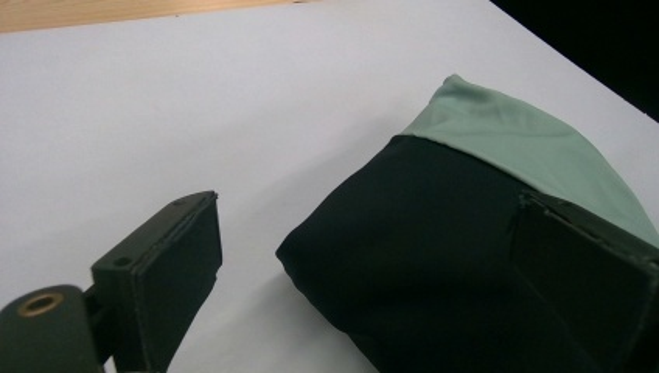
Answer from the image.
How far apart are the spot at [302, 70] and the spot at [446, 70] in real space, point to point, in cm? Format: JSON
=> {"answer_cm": 14.5}
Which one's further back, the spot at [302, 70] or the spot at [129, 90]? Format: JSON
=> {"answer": "spot at [302, 70]"}
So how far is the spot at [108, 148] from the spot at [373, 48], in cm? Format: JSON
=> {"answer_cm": 23.4}
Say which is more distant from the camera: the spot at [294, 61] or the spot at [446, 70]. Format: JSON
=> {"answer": "spot at [446, 70]"}
